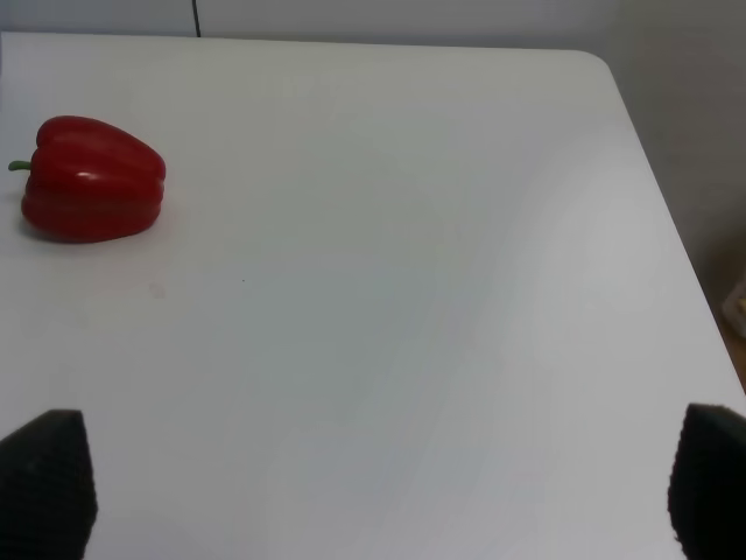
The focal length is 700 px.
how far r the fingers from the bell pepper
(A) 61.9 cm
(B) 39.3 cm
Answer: B
